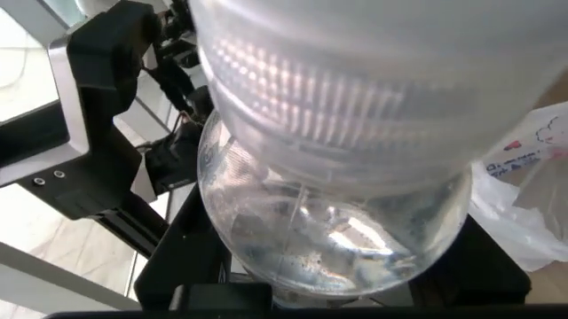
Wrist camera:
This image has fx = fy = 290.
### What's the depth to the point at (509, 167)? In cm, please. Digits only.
50.1

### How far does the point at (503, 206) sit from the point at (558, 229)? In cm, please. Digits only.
22.4

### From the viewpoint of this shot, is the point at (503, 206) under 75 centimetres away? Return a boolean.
true

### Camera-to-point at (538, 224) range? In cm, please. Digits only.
34.3

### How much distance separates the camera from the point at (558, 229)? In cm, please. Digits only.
45.0

